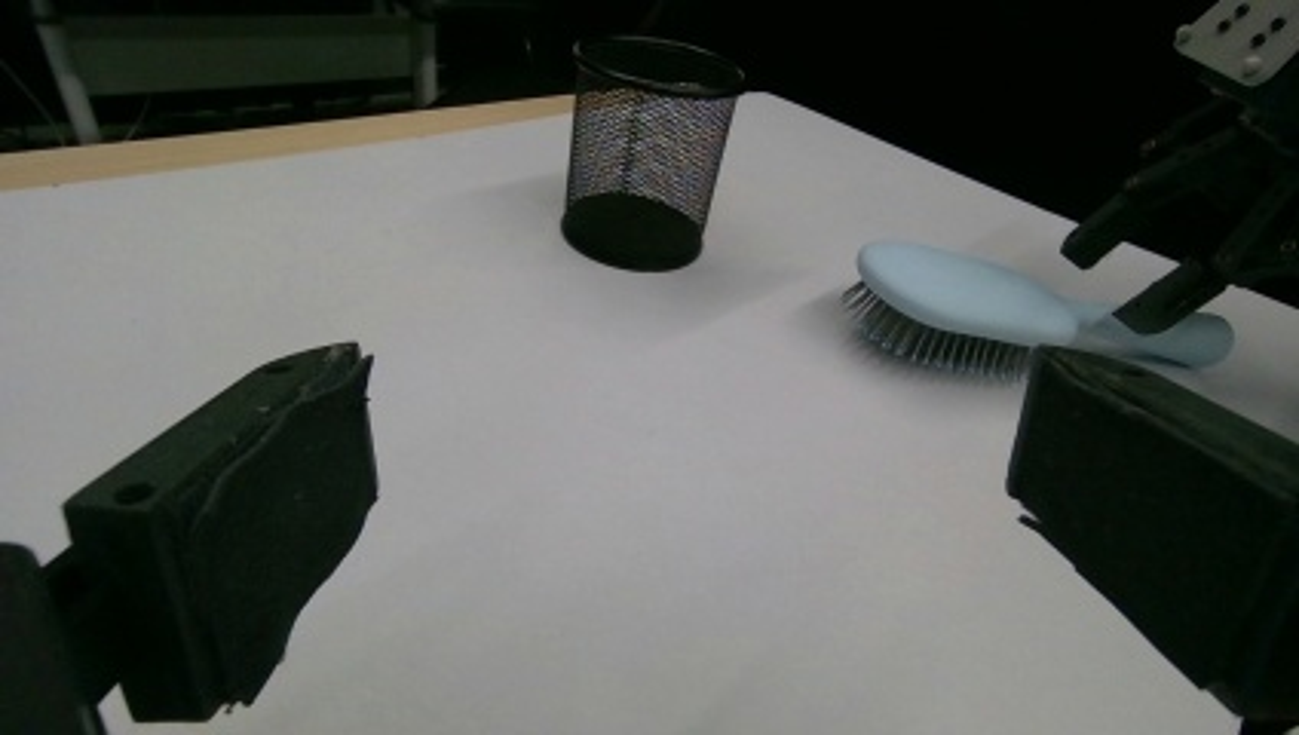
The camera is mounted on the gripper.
Prompt: Is the cup's width bigger than 6 centimeters? Return JSON.
Response: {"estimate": true}

Prompt: What would a ruler say the cup is, lengthwise? (Unit: cm) Return JSON.
Response: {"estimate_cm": 12.4}

